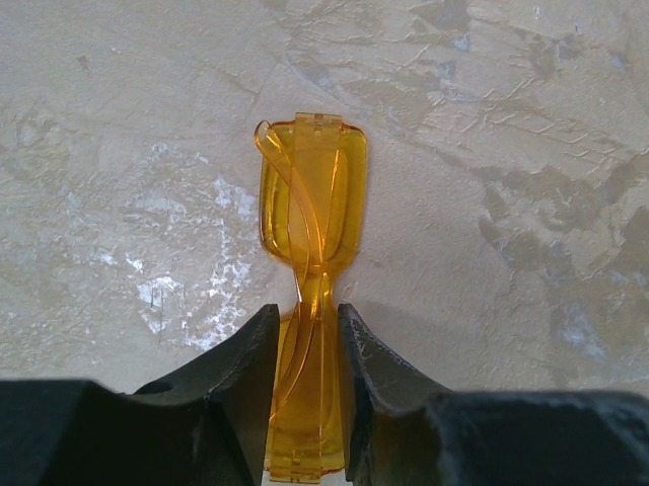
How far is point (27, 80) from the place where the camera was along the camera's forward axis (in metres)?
0.178

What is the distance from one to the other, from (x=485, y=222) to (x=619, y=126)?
8.2 cm

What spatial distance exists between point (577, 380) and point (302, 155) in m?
0.155

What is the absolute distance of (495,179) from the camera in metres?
0.180

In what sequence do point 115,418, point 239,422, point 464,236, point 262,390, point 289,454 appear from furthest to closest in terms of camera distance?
point 464,236 > point 289,454 > point 262,390 > point 239,422 > point 115,418

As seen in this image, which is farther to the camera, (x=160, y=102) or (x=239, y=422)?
(x=160, y=102)

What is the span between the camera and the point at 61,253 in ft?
0.561

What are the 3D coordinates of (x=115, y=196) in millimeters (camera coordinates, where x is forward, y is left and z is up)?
(174, 95, 22)

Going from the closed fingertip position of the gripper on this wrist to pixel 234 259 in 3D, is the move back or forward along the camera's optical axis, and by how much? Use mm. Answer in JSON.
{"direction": "forward", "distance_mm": 25}

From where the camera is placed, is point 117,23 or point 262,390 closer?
point 262,390

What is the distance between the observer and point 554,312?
0.175 meters

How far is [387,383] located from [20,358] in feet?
0.557

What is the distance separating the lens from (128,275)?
0.171 metres

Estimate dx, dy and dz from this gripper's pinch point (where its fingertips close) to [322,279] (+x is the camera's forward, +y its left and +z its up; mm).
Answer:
(18, -5, 11)

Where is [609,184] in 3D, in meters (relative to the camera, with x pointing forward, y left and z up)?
(0.182, -0.131, 0.029)

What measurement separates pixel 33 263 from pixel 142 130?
0.075 metres

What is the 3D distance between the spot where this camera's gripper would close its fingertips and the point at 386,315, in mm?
42

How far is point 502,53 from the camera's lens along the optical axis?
0.187 meters

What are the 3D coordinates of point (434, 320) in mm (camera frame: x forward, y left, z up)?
(173, -46, -32)

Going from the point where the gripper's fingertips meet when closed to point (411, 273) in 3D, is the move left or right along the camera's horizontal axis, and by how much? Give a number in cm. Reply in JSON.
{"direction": "right", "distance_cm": 4.4}

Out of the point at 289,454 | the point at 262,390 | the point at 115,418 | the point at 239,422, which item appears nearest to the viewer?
the point at 115,418

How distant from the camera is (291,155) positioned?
166mm

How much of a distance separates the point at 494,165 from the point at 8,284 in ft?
0.729

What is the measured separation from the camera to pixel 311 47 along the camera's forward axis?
0.184m

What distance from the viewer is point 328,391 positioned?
16.2 cm

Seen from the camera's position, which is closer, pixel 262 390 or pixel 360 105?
pixel 262 390

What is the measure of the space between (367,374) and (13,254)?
0.563 ft
